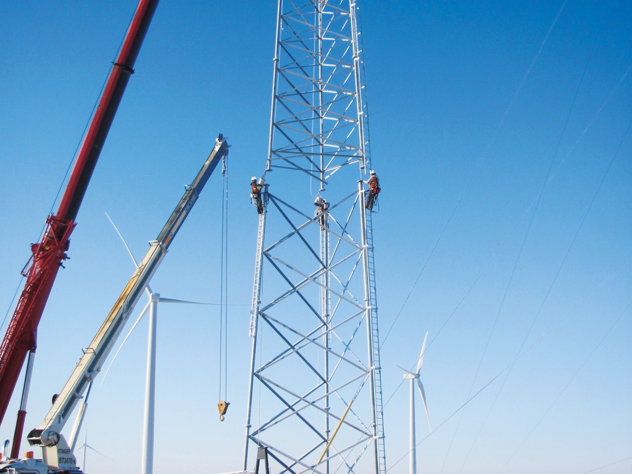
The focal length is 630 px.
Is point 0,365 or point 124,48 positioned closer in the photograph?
point 0,365

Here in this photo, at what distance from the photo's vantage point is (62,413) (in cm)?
3014

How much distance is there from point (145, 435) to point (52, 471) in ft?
17.4

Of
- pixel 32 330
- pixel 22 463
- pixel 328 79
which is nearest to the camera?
pixel 22 463

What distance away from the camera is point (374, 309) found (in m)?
31.8

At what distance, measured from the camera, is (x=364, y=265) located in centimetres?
3238

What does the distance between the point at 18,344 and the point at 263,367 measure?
11755 mm

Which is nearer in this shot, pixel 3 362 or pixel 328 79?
pixel 3 362

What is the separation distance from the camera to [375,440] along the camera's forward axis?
29.4m

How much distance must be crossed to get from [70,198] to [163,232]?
17.0 feet

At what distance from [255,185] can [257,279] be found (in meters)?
5.09

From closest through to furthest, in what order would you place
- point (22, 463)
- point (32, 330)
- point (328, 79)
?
point (22, 463)
point (32, 330)
point (328, 79)

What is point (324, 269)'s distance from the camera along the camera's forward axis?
32.7 m

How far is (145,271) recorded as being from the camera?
34.1m

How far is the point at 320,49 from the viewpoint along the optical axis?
3850 centimetres

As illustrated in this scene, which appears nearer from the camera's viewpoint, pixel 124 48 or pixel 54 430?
pixel 54 430

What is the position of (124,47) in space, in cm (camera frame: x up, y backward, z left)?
(1047, -3481, 1061)

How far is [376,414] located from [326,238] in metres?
9.63

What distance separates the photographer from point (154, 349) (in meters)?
35.1

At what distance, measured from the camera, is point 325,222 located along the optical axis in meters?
34.8

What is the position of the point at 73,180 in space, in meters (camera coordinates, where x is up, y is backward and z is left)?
(2.88, -32.41, 12.47)

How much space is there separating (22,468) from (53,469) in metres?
2.39

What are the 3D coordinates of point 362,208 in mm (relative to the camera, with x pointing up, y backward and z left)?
(1563, -34062, -2498)
